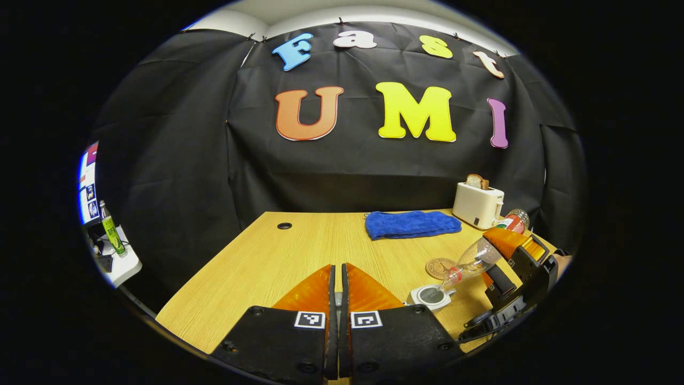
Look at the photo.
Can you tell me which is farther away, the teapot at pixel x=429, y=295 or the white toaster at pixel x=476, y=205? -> The white toaster
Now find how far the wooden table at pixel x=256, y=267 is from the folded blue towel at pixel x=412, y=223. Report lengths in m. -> 0.470 meters
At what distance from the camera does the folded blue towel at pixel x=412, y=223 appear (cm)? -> 51.3 centimeters
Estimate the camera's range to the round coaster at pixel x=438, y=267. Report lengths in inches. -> 12.5 inches
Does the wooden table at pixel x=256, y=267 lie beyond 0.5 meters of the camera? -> No
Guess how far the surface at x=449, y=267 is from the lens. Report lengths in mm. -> 308 millimeters
